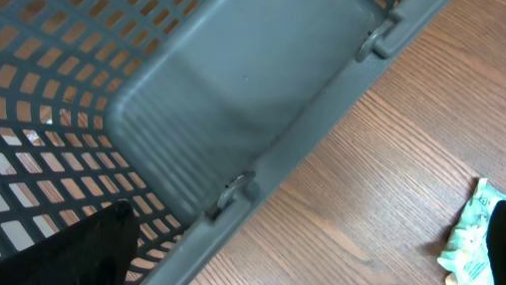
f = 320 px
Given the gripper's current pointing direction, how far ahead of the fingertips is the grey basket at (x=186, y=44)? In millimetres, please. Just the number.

371

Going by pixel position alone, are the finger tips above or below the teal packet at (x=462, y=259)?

above

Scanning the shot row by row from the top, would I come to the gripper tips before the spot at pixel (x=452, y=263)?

yes

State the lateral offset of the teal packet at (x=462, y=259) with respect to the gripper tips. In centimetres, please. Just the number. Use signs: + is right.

18.4

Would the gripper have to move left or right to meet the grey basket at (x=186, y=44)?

left

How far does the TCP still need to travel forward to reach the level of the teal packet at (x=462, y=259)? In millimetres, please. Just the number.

177

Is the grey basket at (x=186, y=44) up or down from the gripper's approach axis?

down

